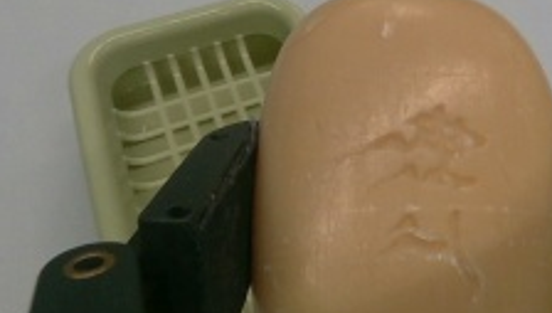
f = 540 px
The point at (146, 260) is how far from the camera? Use a full sentence.

The z-distance from the camera to the point at (146, 260) is 2.8 in.

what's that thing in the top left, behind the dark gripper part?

it's a pale green plastic tray or soap dish with rounded corners and a grid of slats.

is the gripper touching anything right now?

the dark gripper finger looks to be right up against the left side of a smooth, peach-coloured rounded object, seemingly touching it.

Is the point at (171, 80) located more distant from the camera compared to the point at (417, 213)? Return a boolean.

True

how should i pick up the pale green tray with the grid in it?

grip it by the rim

The point at (218, 89) and the point at (368, 232): which of them is farther from the lens? Use a full sentence.

In this photo, of the point at (218, 89) and the point at (368, 232), the more distant one is the point at (218, 89).

